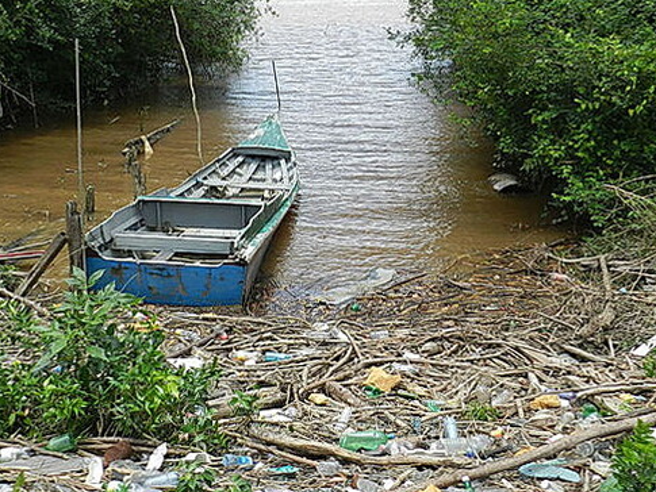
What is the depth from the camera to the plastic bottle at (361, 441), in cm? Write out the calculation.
Edges: (338, 440), (390, 440)
Physical size parallel to the image plane: about 27.4 cm
Apparent size = 390 - 338 = 52 px
Focal length: about 750 px
Depth = focal length * physical size / apparent size = 750 * 27.4 / 52 = 395.2 cm
